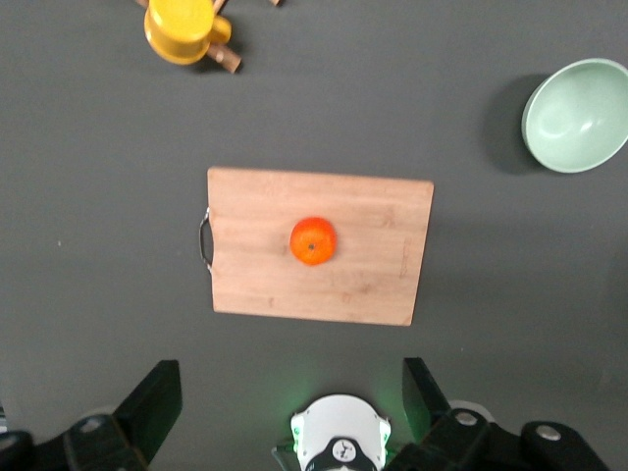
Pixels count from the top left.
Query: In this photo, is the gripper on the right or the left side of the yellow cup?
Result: right
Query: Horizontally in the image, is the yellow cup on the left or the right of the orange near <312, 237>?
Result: left
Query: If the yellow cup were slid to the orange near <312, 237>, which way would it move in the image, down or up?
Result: down
